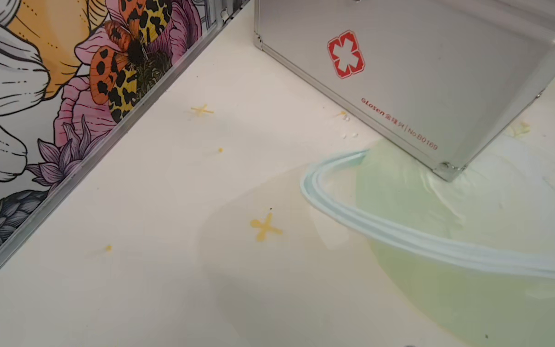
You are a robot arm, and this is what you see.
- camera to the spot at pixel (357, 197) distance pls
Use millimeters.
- 248 mm
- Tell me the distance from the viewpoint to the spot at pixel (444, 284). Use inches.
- 8.3 in
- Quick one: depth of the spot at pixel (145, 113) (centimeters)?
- 29.9 cm
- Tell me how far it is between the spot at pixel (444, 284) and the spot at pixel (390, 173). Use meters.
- 0.089 m
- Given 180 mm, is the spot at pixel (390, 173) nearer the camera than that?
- no
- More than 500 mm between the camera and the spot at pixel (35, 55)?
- no
